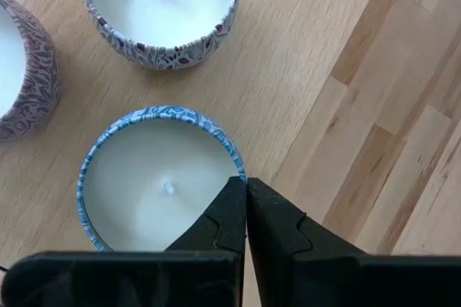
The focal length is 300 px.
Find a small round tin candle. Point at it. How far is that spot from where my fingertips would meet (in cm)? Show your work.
Where the fingertips would meet: pixel (245, 197), depth ≈ 11.0 cm
Small round tin candle: pixel (162, 162), depth ≈ 11.6 cm
Ahead = object depth - fingertip depth = 11.6 - 11.0 = 0.6 cm
Right of the fingertips ≈ -3.2 cm
Down from the fingertips ≈ -1.3 cm
Straight-line distance = √(ahead² + right² + down²) = √(0.6² + (-3.2)² + (-1.3)²) = 3.5 cm
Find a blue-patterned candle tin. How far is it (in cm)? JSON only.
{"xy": [180, 114], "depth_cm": 10.5}
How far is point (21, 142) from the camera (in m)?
0.137
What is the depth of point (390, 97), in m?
0.319
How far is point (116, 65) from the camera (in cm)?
14.2
